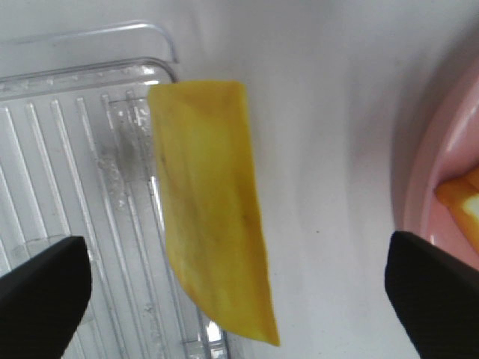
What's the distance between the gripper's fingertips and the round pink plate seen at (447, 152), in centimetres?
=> About 11.7 centimetres.
